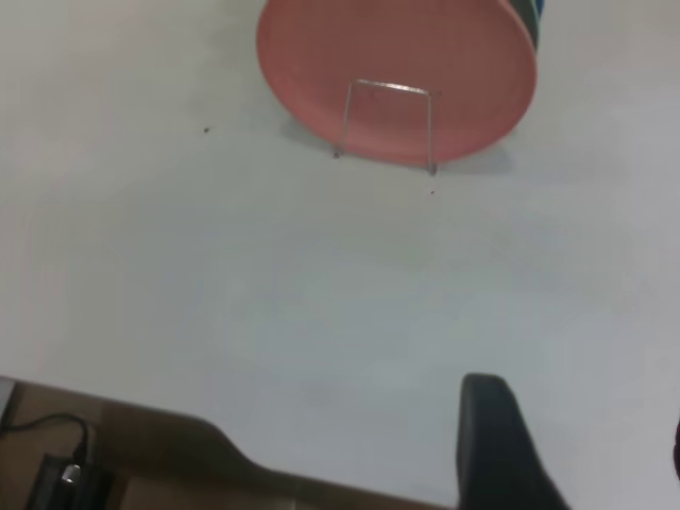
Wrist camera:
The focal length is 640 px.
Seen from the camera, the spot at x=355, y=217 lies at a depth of 536 millimetres.
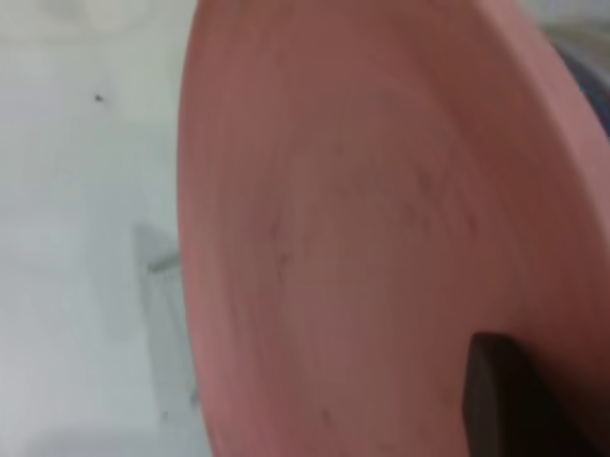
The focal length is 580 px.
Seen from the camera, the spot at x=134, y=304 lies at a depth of 375 millimetres.
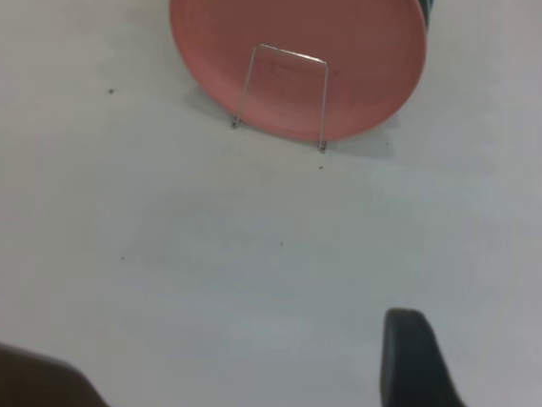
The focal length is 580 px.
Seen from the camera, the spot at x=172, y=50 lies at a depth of 581 millimetres.
